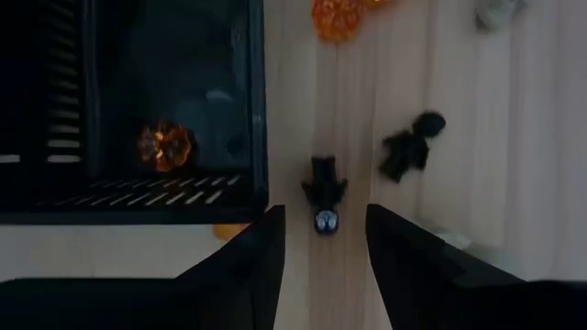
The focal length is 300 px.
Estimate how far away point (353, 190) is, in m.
0.141
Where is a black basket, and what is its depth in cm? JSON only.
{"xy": [116, 65], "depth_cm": 14.7}
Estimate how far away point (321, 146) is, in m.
0.141
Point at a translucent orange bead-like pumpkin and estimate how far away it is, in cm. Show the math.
Location: (337, 14)
Edges: (314, 21), (361, 21)
Size in the image = 361 - 314 = 47 px
True size ≈ 2.2 cm
Distance = focal length × true size / size in the image = 300 × 2.2 / 47 = 14.0 cm
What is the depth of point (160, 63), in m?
0.145
